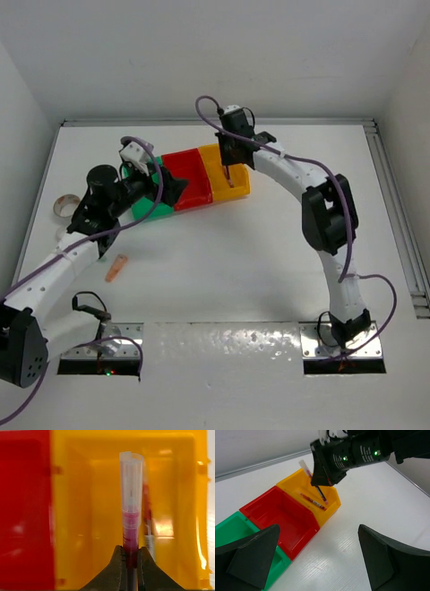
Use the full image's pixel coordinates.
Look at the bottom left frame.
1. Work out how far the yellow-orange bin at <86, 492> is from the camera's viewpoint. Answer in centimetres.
23 cm.
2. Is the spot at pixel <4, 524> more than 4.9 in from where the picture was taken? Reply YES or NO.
YES.
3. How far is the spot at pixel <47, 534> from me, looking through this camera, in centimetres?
26 cm.
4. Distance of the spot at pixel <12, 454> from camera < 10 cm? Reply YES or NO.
NO.
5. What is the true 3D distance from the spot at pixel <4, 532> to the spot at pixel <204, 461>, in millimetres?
229 mm.
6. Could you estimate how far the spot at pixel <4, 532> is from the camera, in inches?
11 in.
